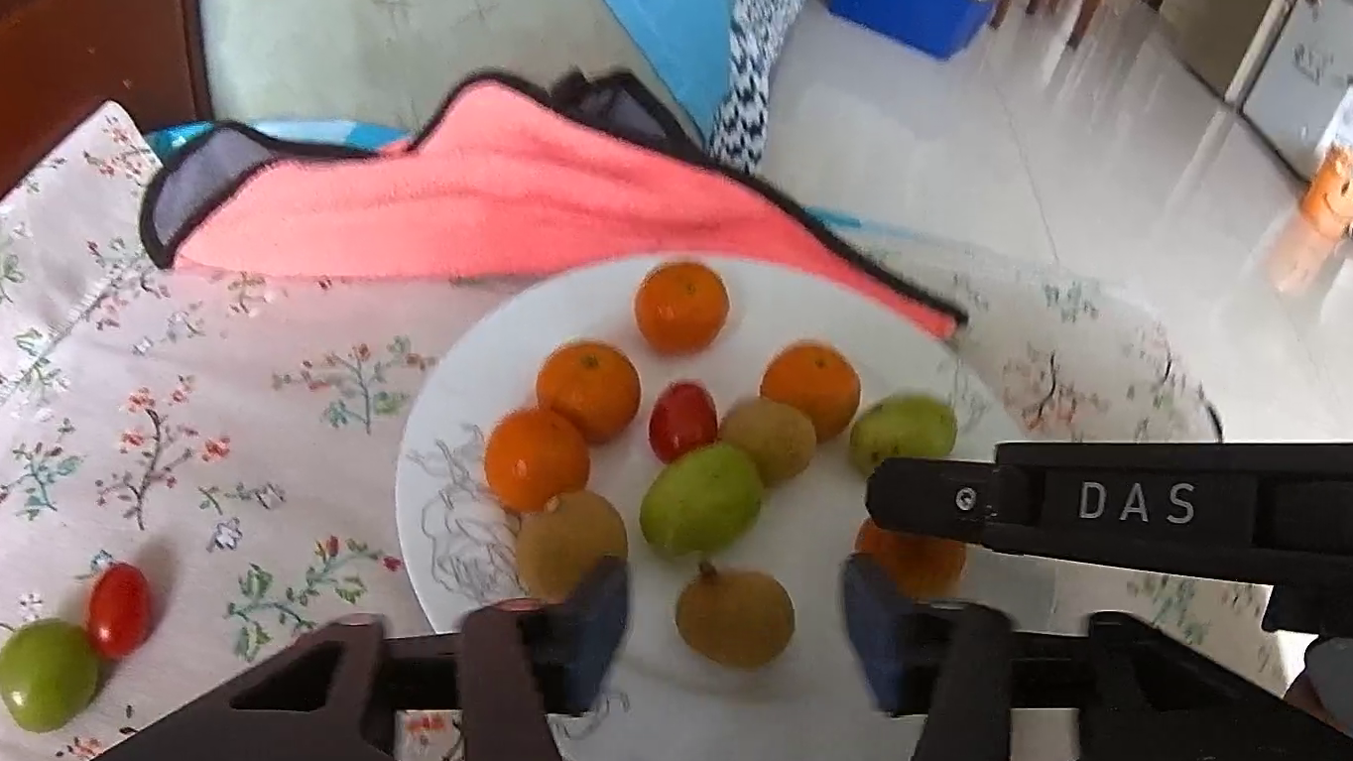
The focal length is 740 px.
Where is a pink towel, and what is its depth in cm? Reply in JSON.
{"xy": [501, 205], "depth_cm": 27.8}
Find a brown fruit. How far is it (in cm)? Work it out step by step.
Location: (736, 617)
Edge pixels: (675, 610), (794, 626)
Span in pixels = √((794 − 675)² + (626 − 610)²) = 120 px
Real span ≈ 3.0 cm
Distance = focal length × real span ÷ span in pixels = 740 × 3.0 ÷ 120 = 18.5 cm
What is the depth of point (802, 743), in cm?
17.1
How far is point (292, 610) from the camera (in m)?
0.171
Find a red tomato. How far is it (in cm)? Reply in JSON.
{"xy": [119, 607], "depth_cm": 14.2}
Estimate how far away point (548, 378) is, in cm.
21.8
